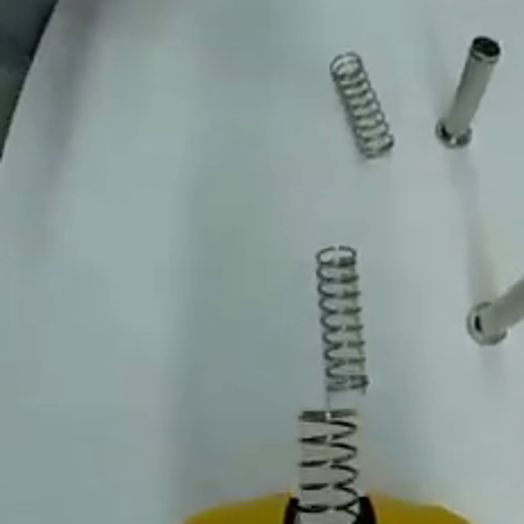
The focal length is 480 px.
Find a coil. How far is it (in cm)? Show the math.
Pixel: (335, 265)
Edge pixels: (335, 246), (346, 388)
Apparent size = √((346 - 335)² + (388 - 246)²) = 142 px
Actual size ≈ 5.5 cm
Depth = focal length × actual size / apparent size = 480 × 5.5 / 142 = 18.6 cm
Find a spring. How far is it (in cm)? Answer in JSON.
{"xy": [351, 82], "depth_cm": 20.7}
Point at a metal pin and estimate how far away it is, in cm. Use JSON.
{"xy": [452, 129], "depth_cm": 19.5}
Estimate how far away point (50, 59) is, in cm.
22.9
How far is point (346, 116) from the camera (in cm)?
20.8
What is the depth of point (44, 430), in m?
0.170
